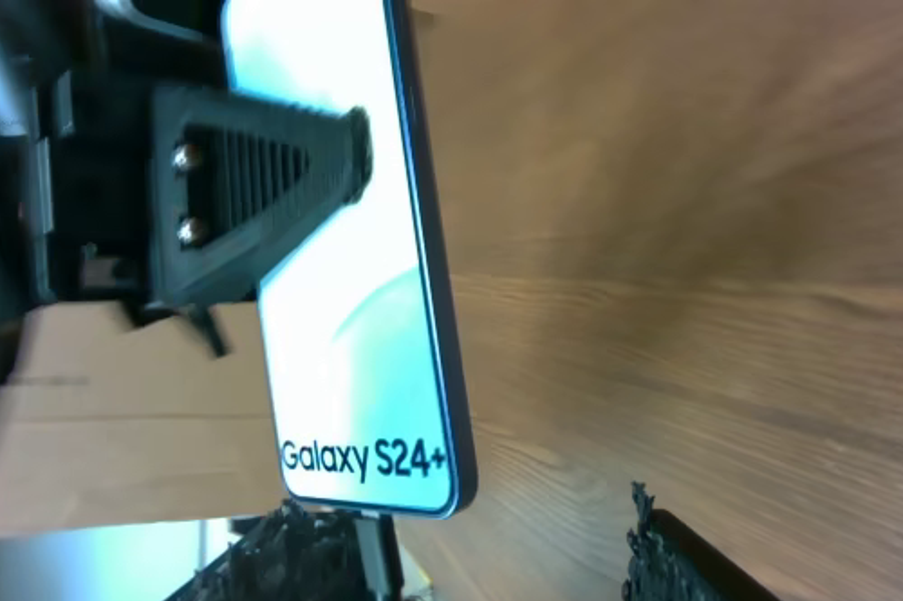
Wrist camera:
**Question:** What planar nudge makes the fingers point straight at the phone at (356, 313) in millimetres? Answer in a sentence.
**Answer:** In its own frame, the gripper should go toward the phone at (356, 313) by 33 millimeters left and 11 millimeters up.

